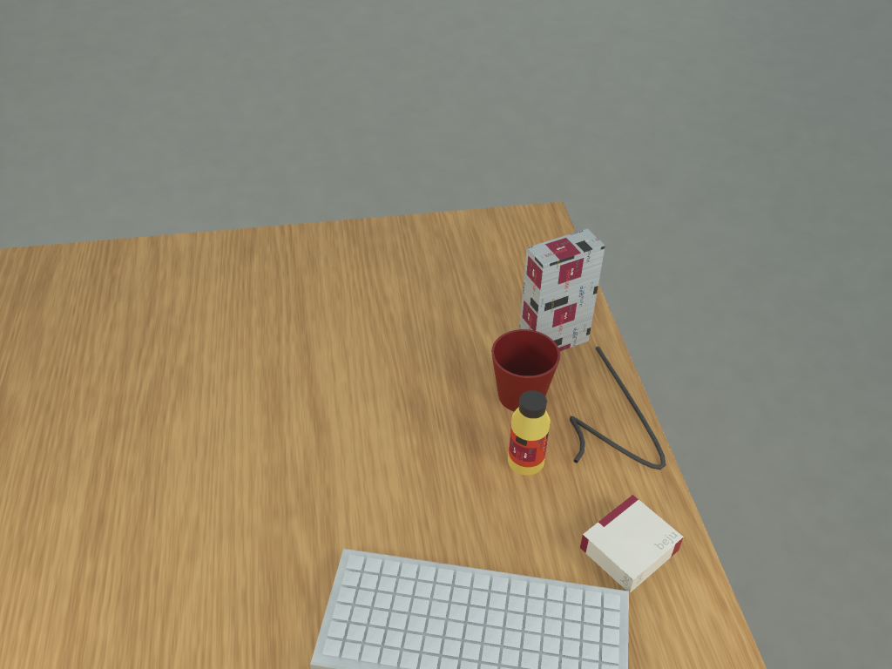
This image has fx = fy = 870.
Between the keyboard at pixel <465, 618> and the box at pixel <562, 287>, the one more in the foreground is the keyboard.
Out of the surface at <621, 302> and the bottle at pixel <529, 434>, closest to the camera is the bottle at pixel <529, 434>.
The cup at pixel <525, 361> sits one hundred eleven centimetres from the camera.
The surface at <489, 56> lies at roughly three hundred thirty-three centimetres from the camera.
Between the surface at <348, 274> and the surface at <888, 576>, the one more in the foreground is the surface at <348, 274>.
